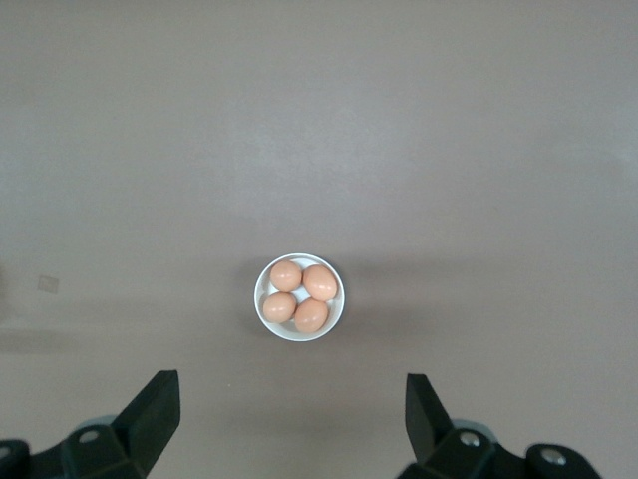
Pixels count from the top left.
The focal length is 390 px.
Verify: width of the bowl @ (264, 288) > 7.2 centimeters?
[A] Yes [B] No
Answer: [A] Yes
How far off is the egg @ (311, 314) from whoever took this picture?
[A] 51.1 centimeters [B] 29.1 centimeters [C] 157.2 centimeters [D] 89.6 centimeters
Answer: [A] 51.1 centimeters
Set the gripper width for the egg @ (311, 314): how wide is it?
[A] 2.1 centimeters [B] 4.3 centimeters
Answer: [B] 4.3 centimeters
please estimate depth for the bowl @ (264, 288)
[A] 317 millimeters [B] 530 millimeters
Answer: [B] 530 millimeters
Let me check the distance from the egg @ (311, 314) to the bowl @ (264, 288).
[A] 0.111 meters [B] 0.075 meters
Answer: [B] 0.075 meters
